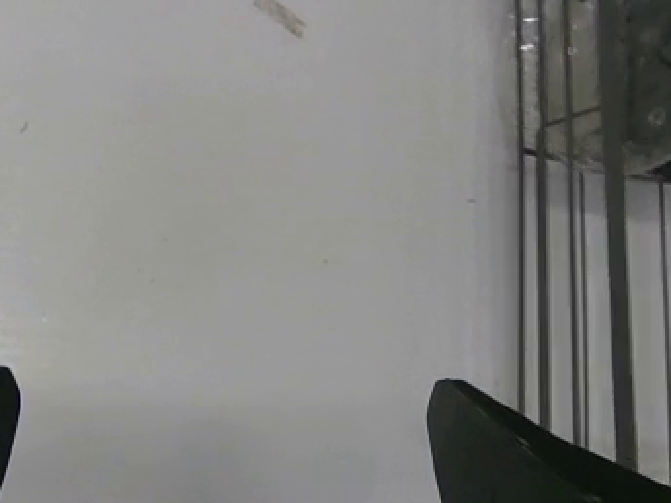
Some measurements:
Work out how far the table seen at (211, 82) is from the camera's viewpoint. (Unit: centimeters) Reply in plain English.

The table seen at (211, 82) is at a depth of 38.3 cm.

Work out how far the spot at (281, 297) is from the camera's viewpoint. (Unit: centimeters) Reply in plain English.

The spot at (281, 297) is at a depth of 37.8 cm.

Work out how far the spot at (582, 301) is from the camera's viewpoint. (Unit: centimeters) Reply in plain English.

The spot at (582, 301) is at a depth of 45.7 cm.

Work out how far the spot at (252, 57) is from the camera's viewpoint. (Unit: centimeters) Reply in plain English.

The spot at (252, 57) is at a depth of 39.5 cm.

